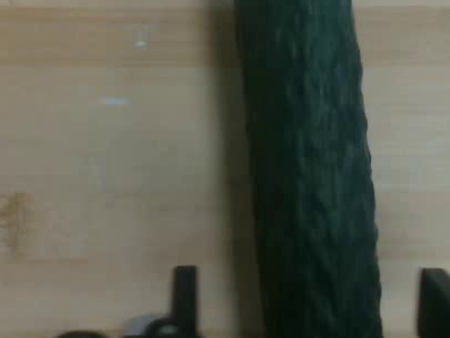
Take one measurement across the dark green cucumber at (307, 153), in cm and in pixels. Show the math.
True size ≈ 3.6 cm
Endpoints: (249, 159), (368, 148)
Size in the image = √((368 − 249)² + (159 − 148)²) = 120 px
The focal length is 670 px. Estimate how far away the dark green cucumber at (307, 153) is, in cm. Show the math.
Distance from the camera = focal length × true size ÷ size in the image = 670 × 3.6 ÷ 120 = 20.1 cm
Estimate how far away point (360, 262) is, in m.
0.19
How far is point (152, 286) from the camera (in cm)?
23.6
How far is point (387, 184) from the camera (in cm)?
24.5
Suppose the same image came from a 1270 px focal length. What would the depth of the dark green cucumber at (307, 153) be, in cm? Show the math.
Distance from the camera = focal length × true size ÷ size in the image = 1270 × 3.6 ÷ 120 = 38.1 cm
